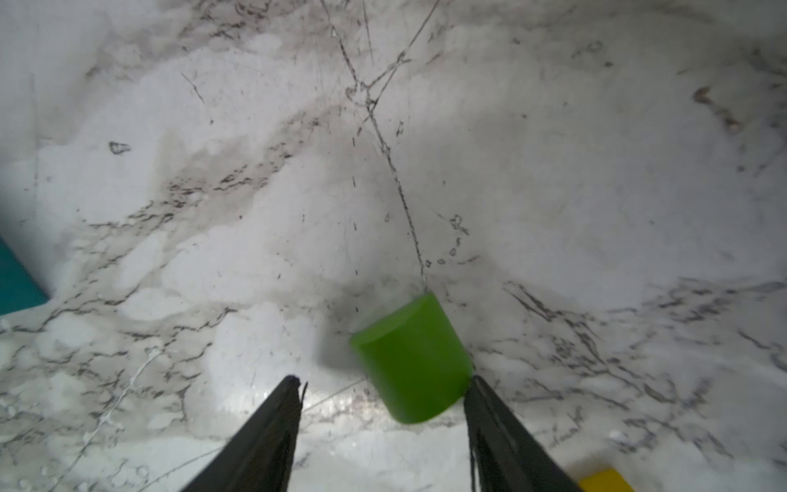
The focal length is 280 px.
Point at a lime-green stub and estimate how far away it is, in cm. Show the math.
Pixel: (411, 352)
Endpoints: (375, 386), (458, 338)
Apparent span = √((458 - 375)² + (386 - 338)²) = 96 px
Real span ≈ 3.2 cm
Distance from the camera = focal length · real span / apparent span = 280 · 3.2 / 96 = 9.3 cm
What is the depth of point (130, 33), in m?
0.104
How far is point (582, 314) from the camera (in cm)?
9.8
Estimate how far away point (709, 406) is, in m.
0.097
